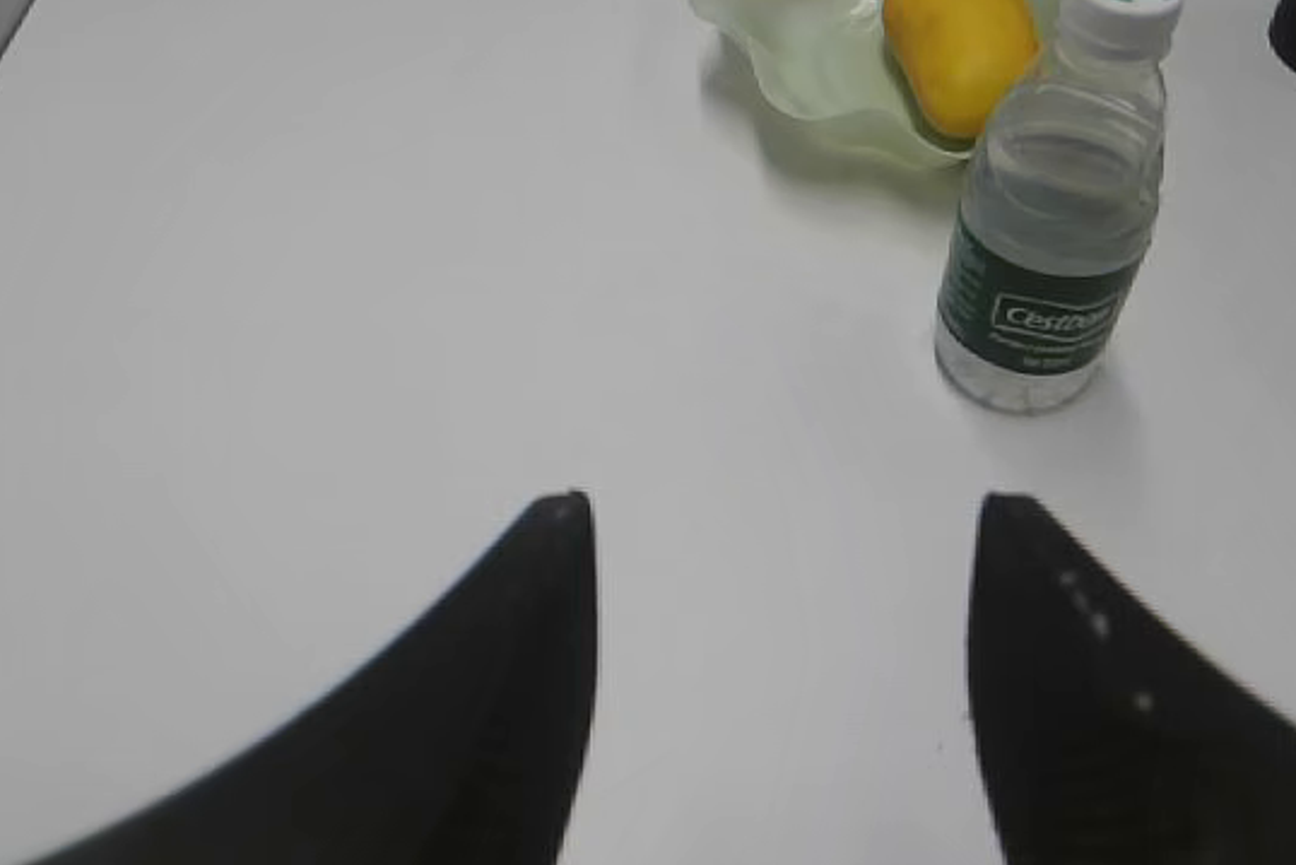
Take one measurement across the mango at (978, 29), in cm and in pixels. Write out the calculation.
Physical size ≈ 6.1 cm
Edge pixels: (898, 66), (1028, 7)
Size in the image = √((1028 − 898)² + (66 − 7)²) = 143 px
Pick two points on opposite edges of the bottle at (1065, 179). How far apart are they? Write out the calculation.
Physical size ≈ 5.7 cm
Edge pixels: (970, 158), (1156, 200)
Size in the image = √((1156 − 970)² + (200 − 158)²) = 191 px
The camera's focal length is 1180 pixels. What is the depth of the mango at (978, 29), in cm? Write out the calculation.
Distance from the camera = focal length × physical size / size in the image = 1180 × 6.1 / 143 = 50.3 cm
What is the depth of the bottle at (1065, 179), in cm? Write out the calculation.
Distance from the camera = focal length × physical size / size in the image = 1180 × 5.7 / 191 = 35.2 cm
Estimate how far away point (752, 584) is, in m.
0.38
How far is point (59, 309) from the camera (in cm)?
44.1
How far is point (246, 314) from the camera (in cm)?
44.3
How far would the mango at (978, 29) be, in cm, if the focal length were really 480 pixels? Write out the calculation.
Distance from the camera = focal length × physical size / size in the image = 480 × 6.1 / 143 = 20.5 cm
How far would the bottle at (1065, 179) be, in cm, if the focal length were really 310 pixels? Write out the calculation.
Distance from the camera = focal length × physical size / size in the image = 310 × 5.7 / 191 = 9.3 cm
